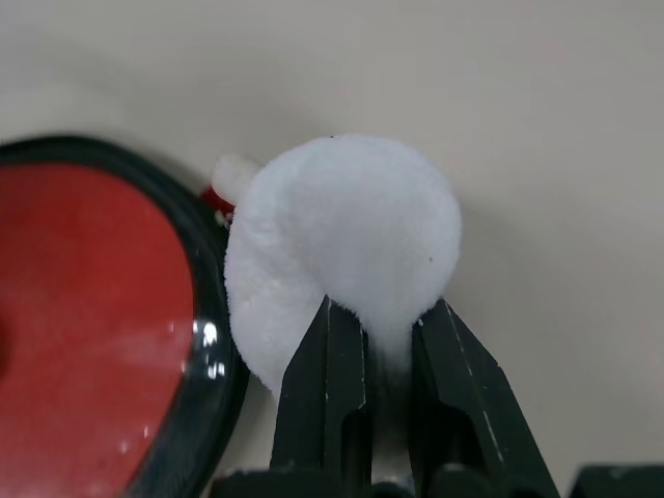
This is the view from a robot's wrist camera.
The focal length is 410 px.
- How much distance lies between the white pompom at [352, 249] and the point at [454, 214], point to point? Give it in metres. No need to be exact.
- That's roughly 0.02m.
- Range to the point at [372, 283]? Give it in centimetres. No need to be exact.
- Roughly 7cm.
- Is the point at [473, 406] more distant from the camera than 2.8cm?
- yes
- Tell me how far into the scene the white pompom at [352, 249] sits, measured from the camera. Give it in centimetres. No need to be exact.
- I'd estimate 7cm.
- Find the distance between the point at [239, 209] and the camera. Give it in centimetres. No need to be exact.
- 10cm from the camera.
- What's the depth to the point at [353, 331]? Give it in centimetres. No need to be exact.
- 7cm or so.
